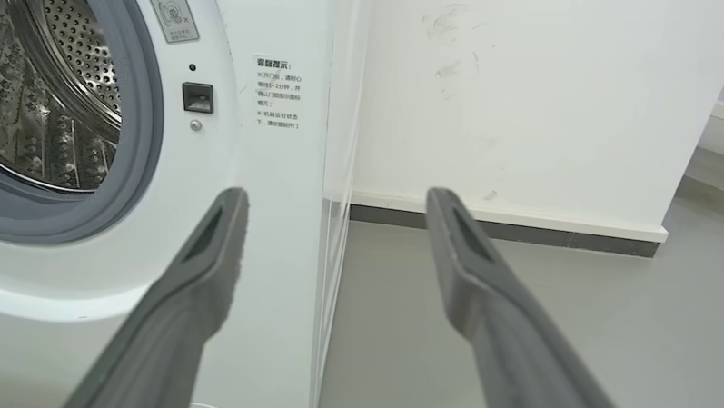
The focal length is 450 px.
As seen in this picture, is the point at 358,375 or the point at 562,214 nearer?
the point at 358,375

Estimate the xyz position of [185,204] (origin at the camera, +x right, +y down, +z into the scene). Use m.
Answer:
(-0.151, 0.000, 0.375)

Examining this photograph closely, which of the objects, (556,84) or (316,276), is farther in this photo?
(556,84)

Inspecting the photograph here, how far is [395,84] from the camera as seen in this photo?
0.91m

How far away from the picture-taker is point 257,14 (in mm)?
270

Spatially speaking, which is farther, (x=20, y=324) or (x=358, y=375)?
(x=358, y=375)

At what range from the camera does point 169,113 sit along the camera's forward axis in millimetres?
333

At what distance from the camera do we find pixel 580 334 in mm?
829

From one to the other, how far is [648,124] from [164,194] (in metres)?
0.91

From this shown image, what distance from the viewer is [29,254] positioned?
0.42 metres

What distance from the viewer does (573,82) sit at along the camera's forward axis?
87.1 centimetres

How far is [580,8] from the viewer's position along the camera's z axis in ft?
2.64

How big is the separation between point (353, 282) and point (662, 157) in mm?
669

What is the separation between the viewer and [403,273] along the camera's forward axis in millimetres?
934

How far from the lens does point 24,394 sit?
0.52 meters

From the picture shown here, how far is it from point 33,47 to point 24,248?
42.7 cm

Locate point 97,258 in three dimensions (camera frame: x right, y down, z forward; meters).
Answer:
(-0.256, 0.053, 0.419)

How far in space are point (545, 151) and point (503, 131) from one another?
0.319 feet

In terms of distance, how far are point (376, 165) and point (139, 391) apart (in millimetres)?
950

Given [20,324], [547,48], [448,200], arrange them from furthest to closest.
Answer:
[547,48] > [20,324] > [448,200]

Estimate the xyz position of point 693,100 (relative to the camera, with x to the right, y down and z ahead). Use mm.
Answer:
(629, -197, 871)

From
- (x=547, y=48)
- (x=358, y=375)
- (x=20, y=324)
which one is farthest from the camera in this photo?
(x=547, y=48)

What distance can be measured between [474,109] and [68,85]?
29.35 inches
